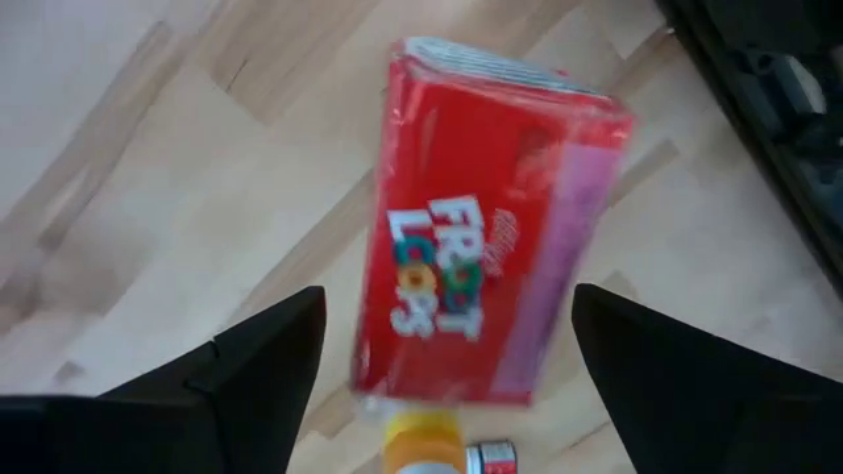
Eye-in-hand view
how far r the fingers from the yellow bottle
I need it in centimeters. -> about 8.8 centimetres
